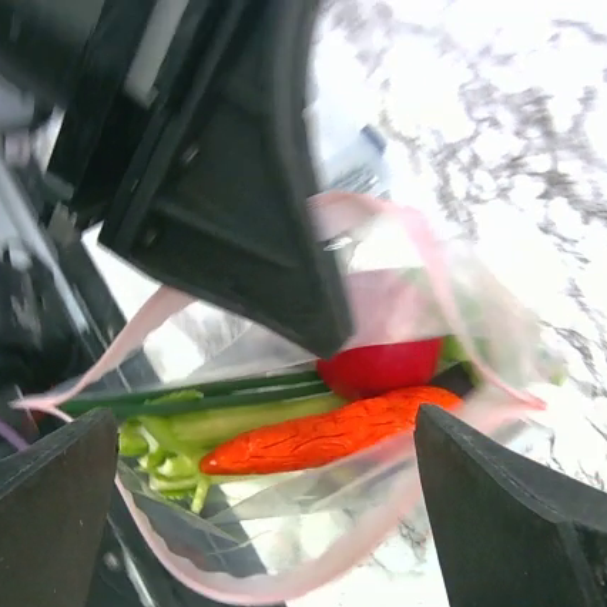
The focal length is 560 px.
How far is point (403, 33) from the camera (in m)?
0.542
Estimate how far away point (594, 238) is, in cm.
46.3
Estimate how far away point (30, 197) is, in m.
0.568
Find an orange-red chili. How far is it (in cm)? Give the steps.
Pixel: (319, 441)
Endpoints: (202, 471), (460, 399)
Size in the image = sqrt((460 - 202)^2 + (471 - 399)^2) = 268 px
Actual size ≈ 14.5 cm
Distance from the camera = focal length * actual size / size in the image = 560 * 14.5 / 268 = 30.3 cm
